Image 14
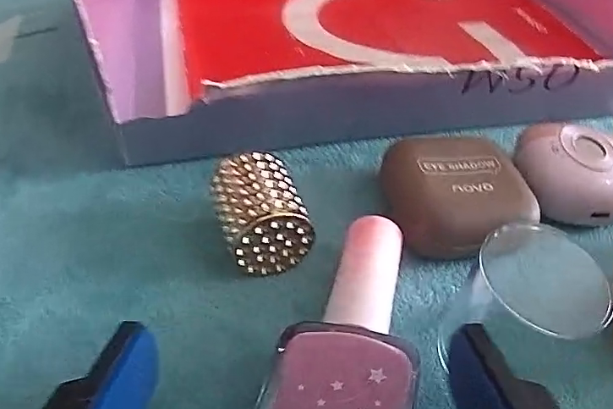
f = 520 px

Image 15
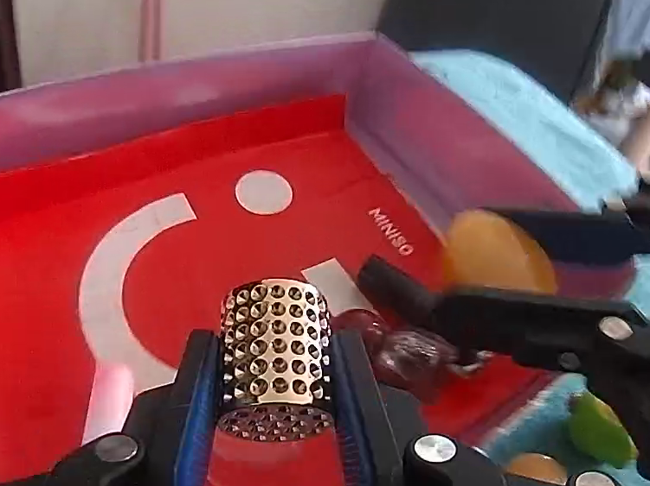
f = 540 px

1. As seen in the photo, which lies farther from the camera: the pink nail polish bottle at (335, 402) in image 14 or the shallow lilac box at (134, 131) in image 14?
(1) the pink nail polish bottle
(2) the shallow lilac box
2
